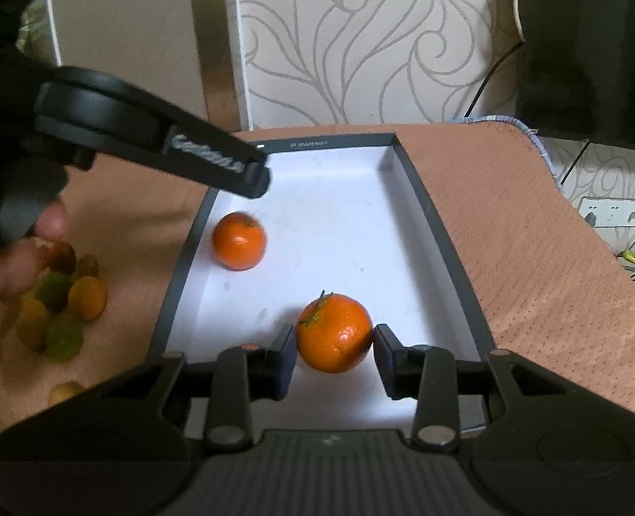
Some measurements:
- I'd like the distance from the camera to point [178, 167]. (Unit: inches) Format: JSON
- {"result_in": 3.9}
- I'd like the distance from the camera to point [90, 108]. (Unit: inches) Format: JSON
- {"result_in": 2.8}
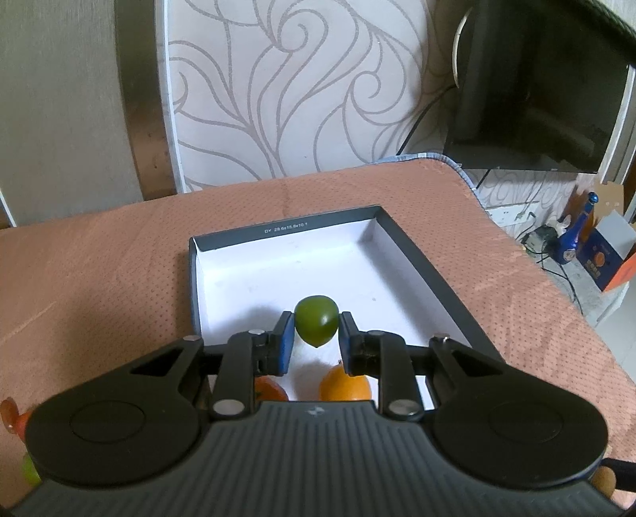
- I'd like the distance from the camera to point [530, 267]. (Unit: inches) Format: JSON
- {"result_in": 11.3}
- I'd like the distance from the camera to point [248, 264]. (Unit: inches) Format: JSON
- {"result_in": 9.9}
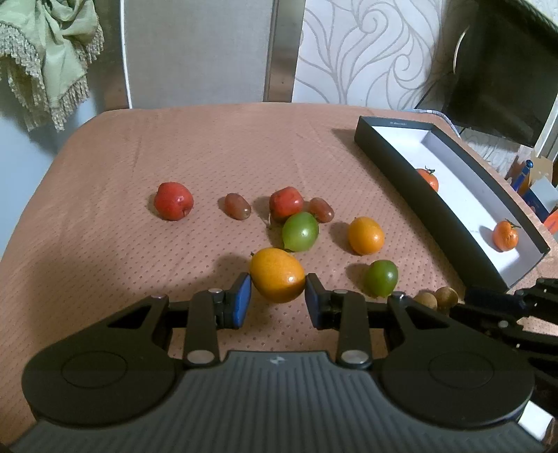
- I'd like the distance from the camera to point [198, 236]. (Unit: inches) Format: JSON
- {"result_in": 8.5}
- I'd like the distance from the camera to point [347, 261]. (Unit: inches) Format: JSON
- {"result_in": 8.4}
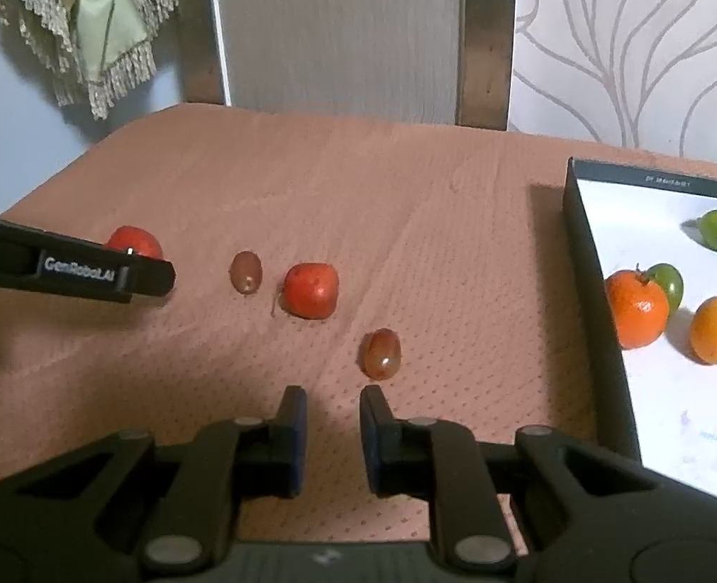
- I'd like the distance from the camera to point [548, 15]. (Unit: inches) Format: JSON
- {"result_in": 19.7}
- I'd like the distance from the camera to point [178, 511]. (Unit: inches) Format: JSON
- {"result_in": 2.5}
